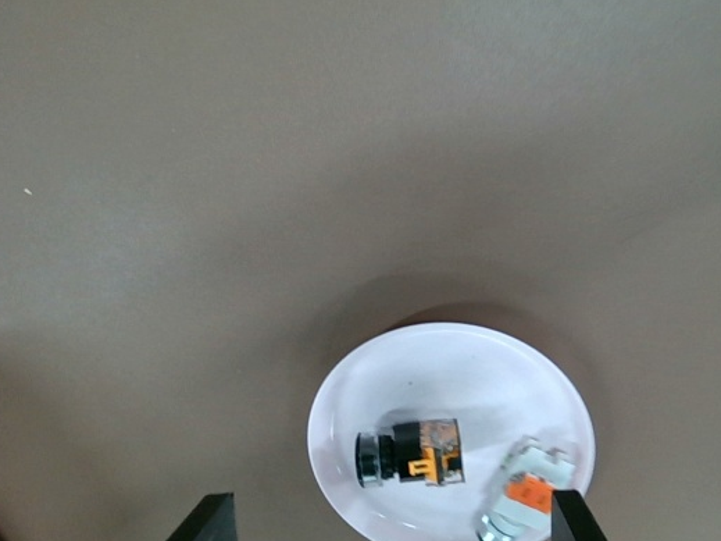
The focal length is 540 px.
Is the gripper to the left of the push button switch at x=529, y=498 in the image?
yes
Tell me how far into the scene the push button switch at x=529, y=498 sits, measured from the camera.
341 millimeters
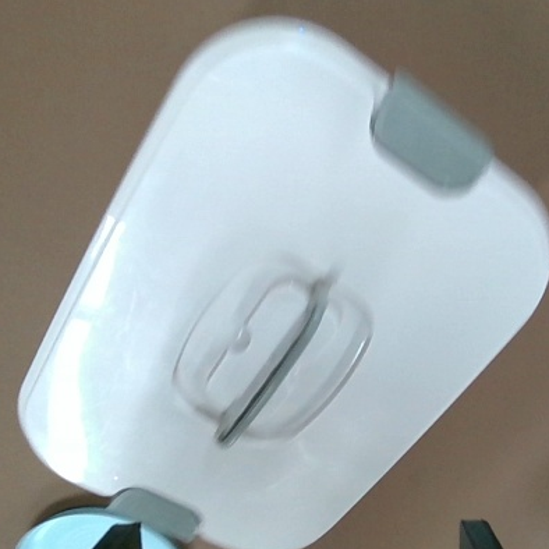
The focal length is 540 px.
Is the gripper to the left of the box lid at x=291, y=277 in the image?
no
Tell me how far into the scene the box lid at x=291, y=277 sits, measured from the camera.
312 millimeters
